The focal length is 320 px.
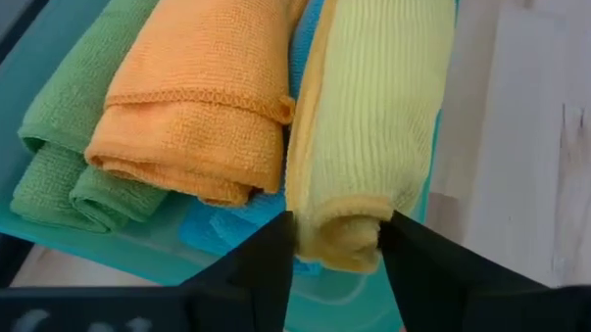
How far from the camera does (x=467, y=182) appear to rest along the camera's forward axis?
0.568 ft

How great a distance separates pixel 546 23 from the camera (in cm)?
20.7

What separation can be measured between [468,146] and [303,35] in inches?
4.44

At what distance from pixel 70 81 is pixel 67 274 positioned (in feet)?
0.338

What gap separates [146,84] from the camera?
0.130m

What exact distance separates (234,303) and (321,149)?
63 millimetres

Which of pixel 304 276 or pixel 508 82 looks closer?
pixel 304 276

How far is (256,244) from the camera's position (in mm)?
78

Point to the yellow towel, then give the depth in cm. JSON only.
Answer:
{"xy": [367, 136], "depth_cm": 10.0}

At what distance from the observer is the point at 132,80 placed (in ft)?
0.439

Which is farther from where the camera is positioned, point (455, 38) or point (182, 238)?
point (455, 38)

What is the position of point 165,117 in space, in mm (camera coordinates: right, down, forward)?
(-51, -19, 125)

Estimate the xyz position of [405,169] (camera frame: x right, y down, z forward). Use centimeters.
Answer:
(3.5, 0.1, 10.0)

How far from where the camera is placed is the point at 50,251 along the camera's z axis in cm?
17.8

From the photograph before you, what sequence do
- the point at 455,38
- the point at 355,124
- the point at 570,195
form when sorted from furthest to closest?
the point at 455,38
the point at 570,195
the point at 355,124

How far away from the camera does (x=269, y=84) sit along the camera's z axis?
0.135 meters

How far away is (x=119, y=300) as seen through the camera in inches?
1.41

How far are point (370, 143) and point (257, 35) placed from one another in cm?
8.0
